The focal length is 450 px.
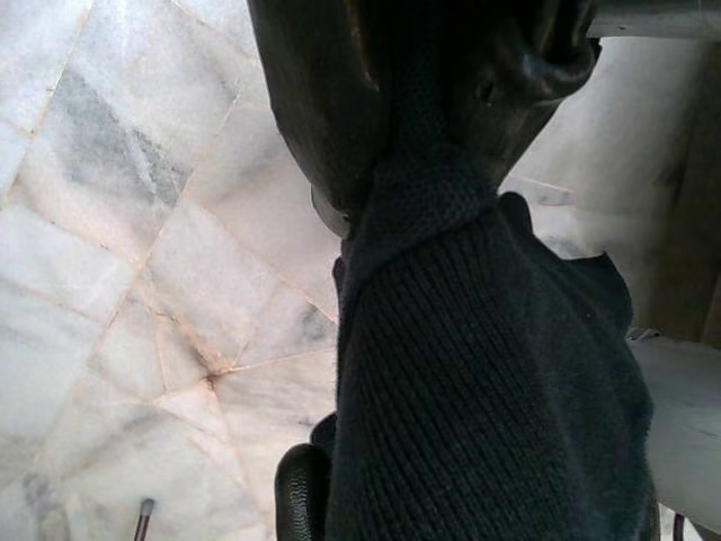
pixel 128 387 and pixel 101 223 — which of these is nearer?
pixel 101 223

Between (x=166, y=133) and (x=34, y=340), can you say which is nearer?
(x=166, y=133)

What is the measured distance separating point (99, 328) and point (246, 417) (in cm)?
32.4

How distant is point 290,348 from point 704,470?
28.29 inches

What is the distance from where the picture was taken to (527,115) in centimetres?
6.1

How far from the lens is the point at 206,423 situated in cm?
90.2

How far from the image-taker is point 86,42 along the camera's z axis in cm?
66.1

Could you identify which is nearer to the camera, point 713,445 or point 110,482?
point 713,445

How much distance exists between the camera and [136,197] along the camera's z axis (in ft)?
2.428

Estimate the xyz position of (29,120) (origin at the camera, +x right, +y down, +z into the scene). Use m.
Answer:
(-0.513, -0.246, 0.694)

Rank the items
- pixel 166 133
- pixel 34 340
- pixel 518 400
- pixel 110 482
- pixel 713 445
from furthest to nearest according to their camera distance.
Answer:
pixel 110 482 > pixel 34 340 > pixel 166 133 > pixel 713 445 > pixel 518 400

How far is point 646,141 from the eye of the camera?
2.633ft

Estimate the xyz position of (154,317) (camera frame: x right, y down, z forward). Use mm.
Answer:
(-371, 72, 814)

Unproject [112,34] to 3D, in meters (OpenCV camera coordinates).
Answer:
(-0.366, -0.361, 0.660)

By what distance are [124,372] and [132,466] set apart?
0.224m

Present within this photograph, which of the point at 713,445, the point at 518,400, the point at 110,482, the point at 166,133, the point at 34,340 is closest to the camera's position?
the point at 518,400

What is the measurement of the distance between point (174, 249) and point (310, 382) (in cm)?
35.9

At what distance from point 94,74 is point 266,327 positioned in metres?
0.490

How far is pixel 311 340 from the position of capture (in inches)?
33.72

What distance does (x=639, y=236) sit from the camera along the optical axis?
0.839 m

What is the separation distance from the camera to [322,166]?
63 millimetres

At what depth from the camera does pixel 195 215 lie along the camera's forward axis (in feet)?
2.480

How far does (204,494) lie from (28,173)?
71.0 cm
